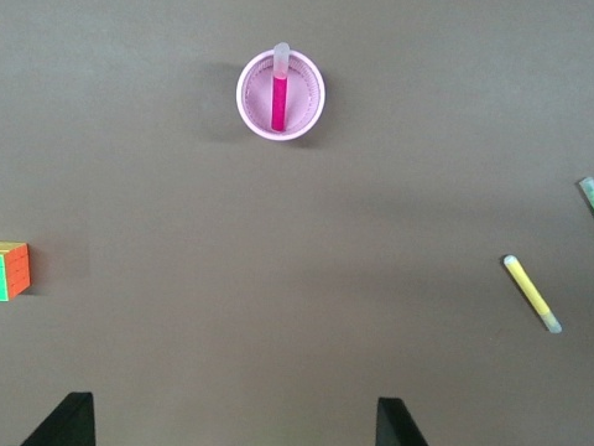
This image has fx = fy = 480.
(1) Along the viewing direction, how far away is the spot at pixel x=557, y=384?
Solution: Depth: 27.2 inches.
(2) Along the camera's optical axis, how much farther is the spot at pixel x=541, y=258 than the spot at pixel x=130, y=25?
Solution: It's 3.5 inches farther away.
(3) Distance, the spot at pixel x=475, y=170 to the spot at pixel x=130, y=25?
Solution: I get 17.9 inches.
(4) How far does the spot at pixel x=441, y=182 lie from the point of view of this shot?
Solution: Maybe 24.4 inches.
